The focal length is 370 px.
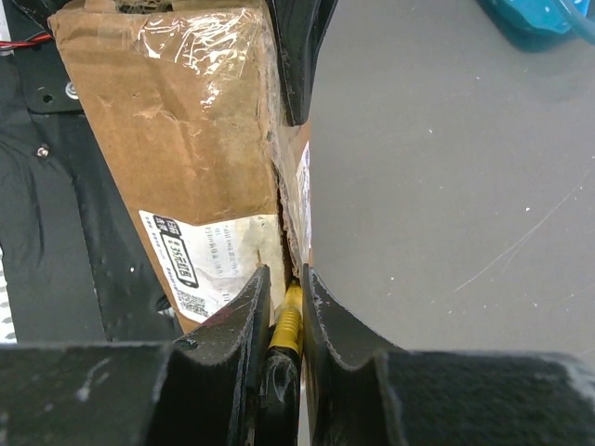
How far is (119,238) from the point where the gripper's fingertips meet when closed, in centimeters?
18.9

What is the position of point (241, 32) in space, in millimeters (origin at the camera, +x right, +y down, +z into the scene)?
(-15, -53, 100)

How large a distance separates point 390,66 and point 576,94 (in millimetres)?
304

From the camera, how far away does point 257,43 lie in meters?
0.102

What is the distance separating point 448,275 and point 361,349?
35.0cm

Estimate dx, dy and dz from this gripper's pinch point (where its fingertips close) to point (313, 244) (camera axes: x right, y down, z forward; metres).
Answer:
(0.019, -0.003, 0.189)

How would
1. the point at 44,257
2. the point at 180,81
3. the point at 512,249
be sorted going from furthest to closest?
1. the point at 512,249
2. the point at 44,257
3. the point at 180,81

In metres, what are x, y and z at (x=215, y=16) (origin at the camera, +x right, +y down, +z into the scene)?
(-0.022, -0.057, 0.098)

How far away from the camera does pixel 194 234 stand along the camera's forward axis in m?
0.146

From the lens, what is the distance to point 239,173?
129 mm

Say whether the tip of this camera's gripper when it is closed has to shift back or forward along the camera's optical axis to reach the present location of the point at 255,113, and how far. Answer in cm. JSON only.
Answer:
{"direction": "back", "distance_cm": 3.3}

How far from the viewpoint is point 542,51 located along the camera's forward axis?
48.2 cm

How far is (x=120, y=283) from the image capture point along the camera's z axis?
27.7 centimetres

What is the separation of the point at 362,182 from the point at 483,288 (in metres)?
0.185

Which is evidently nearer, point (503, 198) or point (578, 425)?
point (578, 425)

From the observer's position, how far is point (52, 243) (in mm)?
263

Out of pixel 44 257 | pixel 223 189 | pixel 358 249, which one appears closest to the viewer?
pixel 223 189

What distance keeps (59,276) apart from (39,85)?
143 mm

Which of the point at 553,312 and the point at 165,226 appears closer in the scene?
the point at 165,226

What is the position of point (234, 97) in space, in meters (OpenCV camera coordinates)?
(-0.019, -0.039, 0.110)

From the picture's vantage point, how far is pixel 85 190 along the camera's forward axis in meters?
0.276

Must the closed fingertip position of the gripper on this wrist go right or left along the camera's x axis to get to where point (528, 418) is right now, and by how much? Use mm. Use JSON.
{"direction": "right", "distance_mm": 23}

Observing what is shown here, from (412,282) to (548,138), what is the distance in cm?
28.4

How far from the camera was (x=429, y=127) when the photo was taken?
40.1 centimetres

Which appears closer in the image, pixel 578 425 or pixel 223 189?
pixel 578 425

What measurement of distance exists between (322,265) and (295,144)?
0.201 m

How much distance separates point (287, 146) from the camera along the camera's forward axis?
0.457 feet
